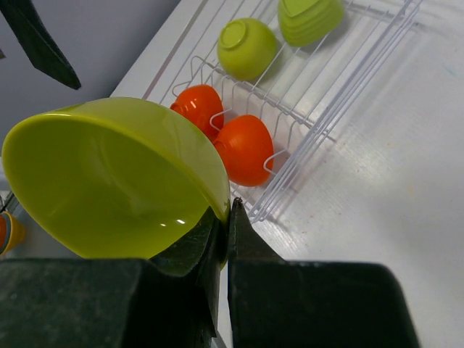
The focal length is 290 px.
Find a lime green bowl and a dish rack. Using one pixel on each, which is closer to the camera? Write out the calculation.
Lime green bowl: pixel (117, 175), depth ≈ 17.5 cm
Dish rack: pixel (309, 85), depth ≈ 47.5 cm
Depths: 17.5 < 47.5
Answer: lime green bowl
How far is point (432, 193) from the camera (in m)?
0.361
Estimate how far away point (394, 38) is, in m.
0.418
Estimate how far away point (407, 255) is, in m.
0.362
